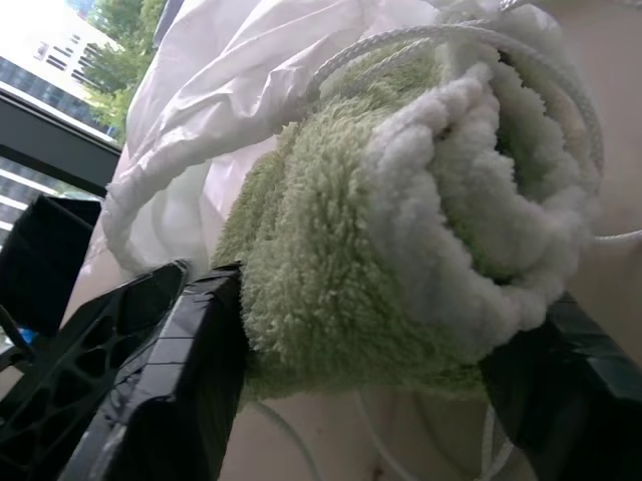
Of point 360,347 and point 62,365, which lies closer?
point 360,347

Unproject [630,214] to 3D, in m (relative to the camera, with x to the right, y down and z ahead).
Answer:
(0.086, -0.007, 0.107)

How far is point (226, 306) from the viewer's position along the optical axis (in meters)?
0.074

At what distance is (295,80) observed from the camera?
0.107 metres

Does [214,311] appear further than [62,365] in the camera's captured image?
No

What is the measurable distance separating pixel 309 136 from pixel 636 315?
0.094 metres

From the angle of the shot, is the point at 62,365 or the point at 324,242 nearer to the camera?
the point at 324,242

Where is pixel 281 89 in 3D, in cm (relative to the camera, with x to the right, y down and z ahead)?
(-0.9, -4.2, 10.9)

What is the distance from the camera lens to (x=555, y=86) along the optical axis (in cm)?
7.3

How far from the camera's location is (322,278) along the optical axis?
0.063 m

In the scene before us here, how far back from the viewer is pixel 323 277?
6.2 centimetres

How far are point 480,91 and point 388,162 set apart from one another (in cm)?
2.1

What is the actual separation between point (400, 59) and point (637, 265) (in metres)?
0.084

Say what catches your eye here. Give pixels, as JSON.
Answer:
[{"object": "towel", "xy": [401, 221]}]

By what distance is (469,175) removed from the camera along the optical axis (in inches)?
2.23

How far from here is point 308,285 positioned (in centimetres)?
6.4

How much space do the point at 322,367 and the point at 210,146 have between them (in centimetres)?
8.5

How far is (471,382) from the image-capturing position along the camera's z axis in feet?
0.261
